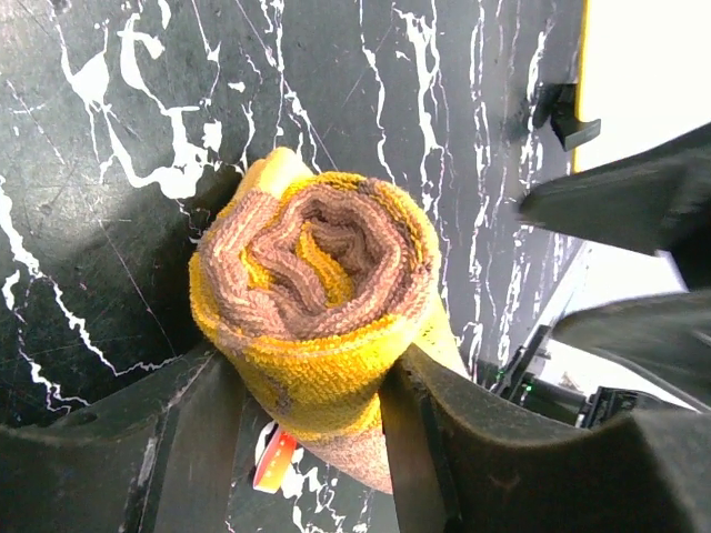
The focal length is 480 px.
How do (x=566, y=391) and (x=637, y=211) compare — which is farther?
(x=566, y=391)

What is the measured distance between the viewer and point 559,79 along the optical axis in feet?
1.263

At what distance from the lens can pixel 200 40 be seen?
0.376 ft

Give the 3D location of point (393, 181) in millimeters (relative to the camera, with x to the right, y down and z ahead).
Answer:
(16, -36, 209)

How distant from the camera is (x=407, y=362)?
0.107 m

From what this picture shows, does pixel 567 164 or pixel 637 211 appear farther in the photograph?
pixel 567 164

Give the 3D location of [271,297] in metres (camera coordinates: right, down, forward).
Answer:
(-0.019, 0.007, 0.108)

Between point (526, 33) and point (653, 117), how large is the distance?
153mm

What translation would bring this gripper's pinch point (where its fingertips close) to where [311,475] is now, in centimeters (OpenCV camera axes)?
(-0.5, 7.2, 6.0)

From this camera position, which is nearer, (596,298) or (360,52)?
(360,52)

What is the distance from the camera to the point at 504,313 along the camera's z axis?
0.418 meters

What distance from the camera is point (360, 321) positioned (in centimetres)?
9.9

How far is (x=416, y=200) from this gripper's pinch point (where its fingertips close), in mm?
106

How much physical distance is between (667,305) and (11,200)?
6.56 inches

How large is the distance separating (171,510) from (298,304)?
5.0 centimetres

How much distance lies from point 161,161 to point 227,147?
0.021 m

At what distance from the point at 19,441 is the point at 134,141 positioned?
8.4cm

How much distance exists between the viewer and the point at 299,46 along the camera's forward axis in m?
0.144

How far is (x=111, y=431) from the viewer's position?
0.064 metres

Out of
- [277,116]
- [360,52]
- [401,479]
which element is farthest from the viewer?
[360,52]

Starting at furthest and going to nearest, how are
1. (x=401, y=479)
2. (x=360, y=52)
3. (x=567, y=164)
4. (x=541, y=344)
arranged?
(x=541, y=344)
(x=567, y=164)
(x=360, y=52)
(x=401, y=479)

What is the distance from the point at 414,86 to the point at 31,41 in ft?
0.499

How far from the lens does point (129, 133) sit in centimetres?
10.5

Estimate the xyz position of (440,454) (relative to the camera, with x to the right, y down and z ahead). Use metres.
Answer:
(0.011, 0.025, 0.063)

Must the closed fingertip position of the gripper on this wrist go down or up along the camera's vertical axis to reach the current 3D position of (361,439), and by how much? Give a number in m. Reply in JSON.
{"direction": "down", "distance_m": 0.029}

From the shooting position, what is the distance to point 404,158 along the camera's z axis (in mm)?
213

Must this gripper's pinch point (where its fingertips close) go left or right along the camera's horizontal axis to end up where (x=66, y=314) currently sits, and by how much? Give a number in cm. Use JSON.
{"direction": "left", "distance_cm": 5.0}
